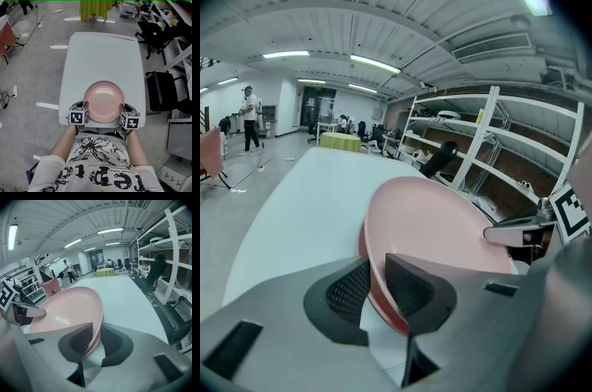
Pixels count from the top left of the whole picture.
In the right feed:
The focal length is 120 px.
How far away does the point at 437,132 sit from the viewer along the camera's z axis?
2.628 metres

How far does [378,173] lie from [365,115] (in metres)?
6.383

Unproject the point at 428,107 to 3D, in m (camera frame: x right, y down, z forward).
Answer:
(0.861, -2.160, 2.440)

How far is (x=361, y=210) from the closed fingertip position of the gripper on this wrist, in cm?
15.2

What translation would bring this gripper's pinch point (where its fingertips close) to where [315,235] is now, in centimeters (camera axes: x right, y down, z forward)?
(-11.8, 1.2, 4.3)

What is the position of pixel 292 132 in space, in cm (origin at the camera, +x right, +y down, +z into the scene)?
(-500.8, -319.3, 392.0)

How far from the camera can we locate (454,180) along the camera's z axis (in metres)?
1.510

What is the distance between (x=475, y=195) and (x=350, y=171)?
1794 millimetres

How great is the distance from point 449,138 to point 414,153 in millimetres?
856

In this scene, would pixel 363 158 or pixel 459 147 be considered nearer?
pixel 363 158

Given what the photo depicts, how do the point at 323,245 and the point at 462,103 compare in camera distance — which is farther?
the point at 462,103

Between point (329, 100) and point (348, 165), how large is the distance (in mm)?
6761

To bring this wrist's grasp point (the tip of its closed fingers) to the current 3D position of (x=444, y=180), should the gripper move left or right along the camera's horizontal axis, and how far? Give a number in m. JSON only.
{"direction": "right", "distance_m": 0.720}

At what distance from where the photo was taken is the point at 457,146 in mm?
1303

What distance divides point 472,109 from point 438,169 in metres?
1.372

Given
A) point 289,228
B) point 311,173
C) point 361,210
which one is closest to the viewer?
point 289,228

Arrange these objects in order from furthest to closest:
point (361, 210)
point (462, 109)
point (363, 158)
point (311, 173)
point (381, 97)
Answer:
point (381, 97) → point (462, 109) → point (363, 158) → point (311, 173) → point (361, 210)

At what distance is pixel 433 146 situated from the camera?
108.18 inches

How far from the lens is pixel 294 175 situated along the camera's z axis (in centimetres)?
25.3

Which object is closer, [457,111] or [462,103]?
[462,103]

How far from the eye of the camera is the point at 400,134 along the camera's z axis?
148.12 inches

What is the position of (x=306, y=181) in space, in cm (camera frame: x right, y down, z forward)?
(-23.6, -3.8, 25.3)

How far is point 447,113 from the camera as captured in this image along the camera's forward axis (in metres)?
1.658

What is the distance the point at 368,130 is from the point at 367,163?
6268 mm

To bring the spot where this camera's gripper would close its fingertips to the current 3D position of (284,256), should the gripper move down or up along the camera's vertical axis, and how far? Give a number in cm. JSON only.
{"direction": "down", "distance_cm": 3.2}

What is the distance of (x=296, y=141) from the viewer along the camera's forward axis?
119.59 inches

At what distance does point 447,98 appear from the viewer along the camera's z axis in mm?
1571
